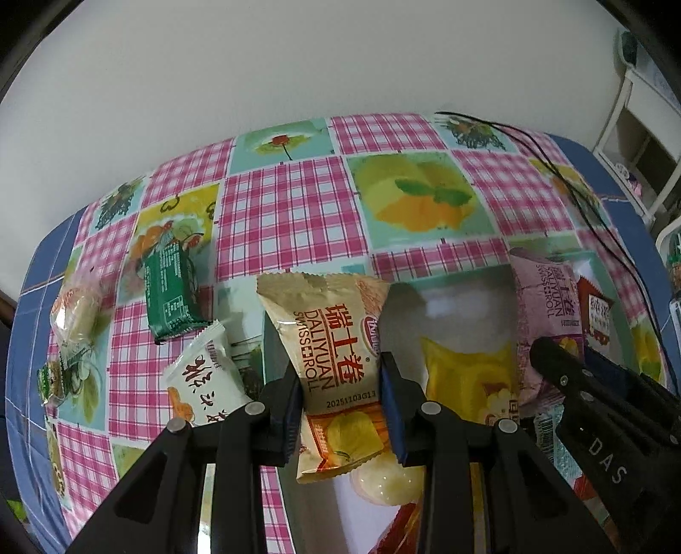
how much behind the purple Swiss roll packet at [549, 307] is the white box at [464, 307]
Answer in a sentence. How much farther the white box at [464, 307] is than the purple Swiss roll packet at [549, 307] from the camera: 0.051 m.
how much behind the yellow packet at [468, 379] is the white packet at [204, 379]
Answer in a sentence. How much farther the white packet at [204, 379] is than the yellow packet at [468, 379] from the camera: 0.031 m.
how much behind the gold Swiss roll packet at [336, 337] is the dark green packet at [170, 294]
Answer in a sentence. How much farther the dark green packet at [170, 294] is than the gold Swiss roll packet at [336, 337] from the camera: 0.057 m.
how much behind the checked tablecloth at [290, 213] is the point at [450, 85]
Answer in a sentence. How much farther the point at [450, 85] is than the checked tablecloth at [290, 213] from the camera: 0.045 m.
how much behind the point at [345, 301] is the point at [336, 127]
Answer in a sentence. How much farther the point at [336, 127] is than the point at [345, 301] from the camera: 0.155 m.
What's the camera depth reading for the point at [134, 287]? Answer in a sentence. From the look of it, the point at [134, 287] is 0.192 m from the camera.
